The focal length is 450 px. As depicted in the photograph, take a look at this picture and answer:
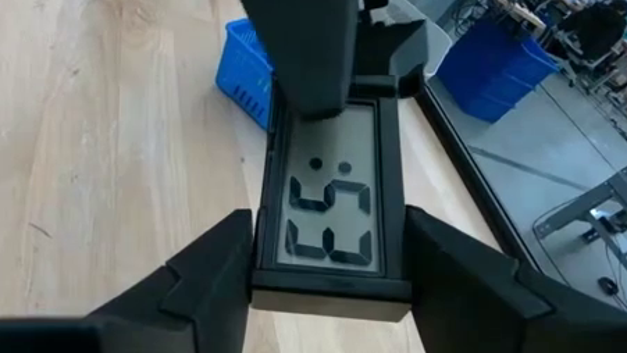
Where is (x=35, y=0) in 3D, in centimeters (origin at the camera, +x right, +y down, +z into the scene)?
(-21.0, -13.3, 31.6)

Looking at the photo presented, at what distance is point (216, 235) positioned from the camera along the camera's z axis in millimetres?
88

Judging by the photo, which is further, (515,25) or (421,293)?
(515,25)

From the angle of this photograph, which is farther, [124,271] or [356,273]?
[124,271]

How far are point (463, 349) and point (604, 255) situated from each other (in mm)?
3532

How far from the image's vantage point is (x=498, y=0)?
2607 millimetres

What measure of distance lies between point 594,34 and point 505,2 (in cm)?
315.5

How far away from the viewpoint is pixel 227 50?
1.163 feet

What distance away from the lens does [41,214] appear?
22.5cm

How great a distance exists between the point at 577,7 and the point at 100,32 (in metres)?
5.945

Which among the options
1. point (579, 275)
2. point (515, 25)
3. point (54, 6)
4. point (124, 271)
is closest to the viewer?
point (124, 271)

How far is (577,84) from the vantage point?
5322mm

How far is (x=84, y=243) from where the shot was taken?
23.0 centimetres

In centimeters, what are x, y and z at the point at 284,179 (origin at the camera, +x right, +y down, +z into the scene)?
(-0.7, 0.1, 10.4)

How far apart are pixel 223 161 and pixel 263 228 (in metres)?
0.239

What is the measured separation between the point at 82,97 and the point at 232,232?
0.251 m

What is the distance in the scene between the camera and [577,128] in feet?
15.981

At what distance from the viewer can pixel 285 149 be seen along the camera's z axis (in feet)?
0.354

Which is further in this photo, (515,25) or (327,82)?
(515,25)

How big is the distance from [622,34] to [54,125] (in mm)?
5926

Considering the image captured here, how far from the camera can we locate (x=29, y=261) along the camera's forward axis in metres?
0.209

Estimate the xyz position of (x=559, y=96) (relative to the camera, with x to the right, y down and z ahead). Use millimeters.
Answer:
(2772, -911, 5231)

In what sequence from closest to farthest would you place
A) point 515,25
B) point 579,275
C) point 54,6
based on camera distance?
point 54,6
point 579,275
point 515,25
